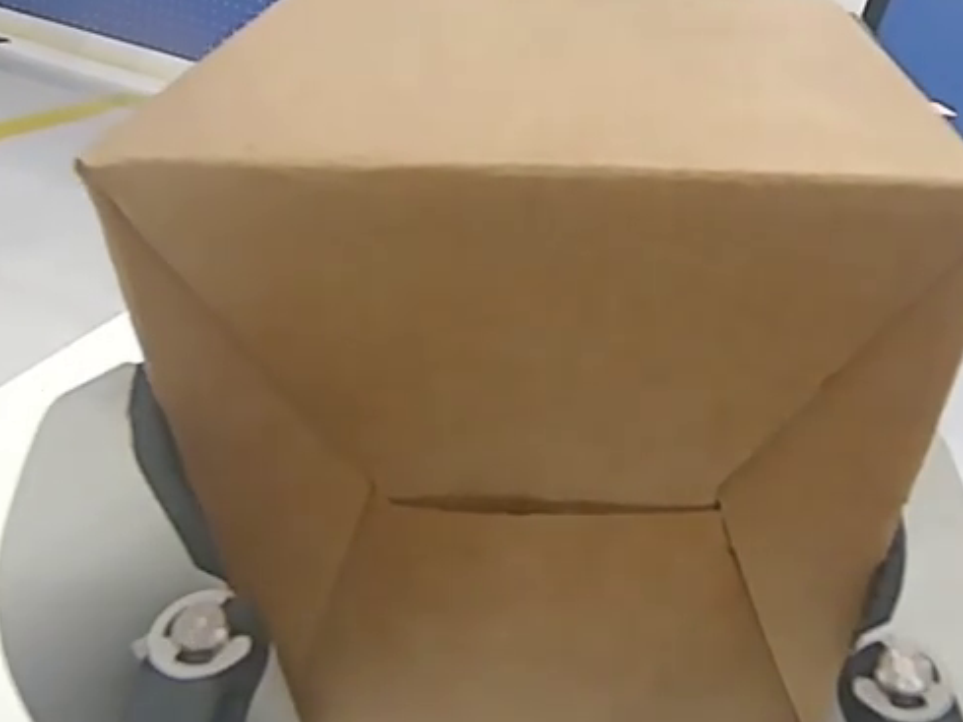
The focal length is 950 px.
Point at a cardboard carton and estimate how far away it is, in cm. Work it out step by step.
Pixel: (552, 323)
Opposite edges: (145, 353), (948, 384)
Size in pixels = √((948 - 145)² + (384 - 353)²) = 804 px
Physical size ≈ 8.1 cm
Depth = focal length · physical size / size in pixels = 950 · 8.1 / 804 = 9.6 cm
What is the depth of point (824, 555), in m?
0.11
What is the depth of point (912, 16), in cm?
266.2
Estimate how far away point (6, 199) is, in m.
2.19
